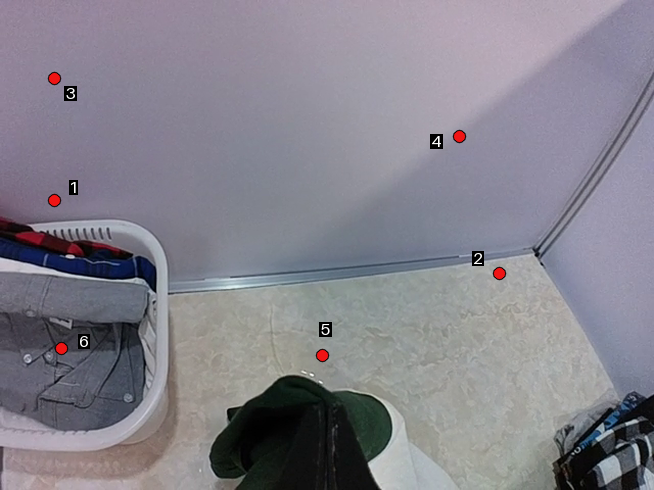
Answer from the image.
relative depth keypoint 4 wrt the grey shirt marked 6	13.4 centimetres
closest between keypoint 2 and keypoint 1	keypoint 1
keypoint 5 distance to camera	50.0 centimetres
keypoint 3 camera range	25.7 centimetres
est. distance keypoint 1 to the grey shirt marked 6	19.1 centimetres
